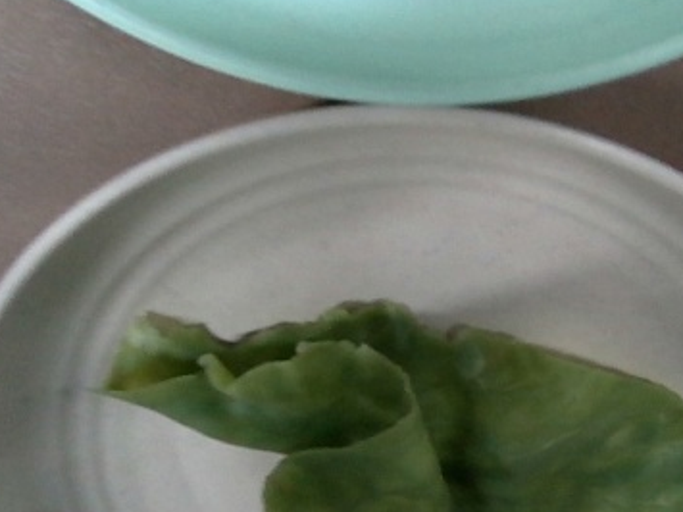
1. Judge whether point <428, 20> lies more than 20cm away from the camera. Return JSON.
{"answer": false}
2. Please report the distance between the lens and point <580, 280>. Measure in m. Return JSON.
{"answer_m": 0.15}
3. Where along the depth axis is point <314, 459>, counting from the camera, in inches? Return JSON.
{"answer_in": 6}
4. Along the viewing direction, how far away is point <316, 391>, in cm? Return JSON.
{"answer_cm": 15}
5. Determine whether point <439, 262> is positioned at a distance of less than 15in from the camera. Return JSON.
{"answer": true}
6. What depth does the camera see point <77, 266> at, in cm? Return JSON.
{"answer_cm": 15}
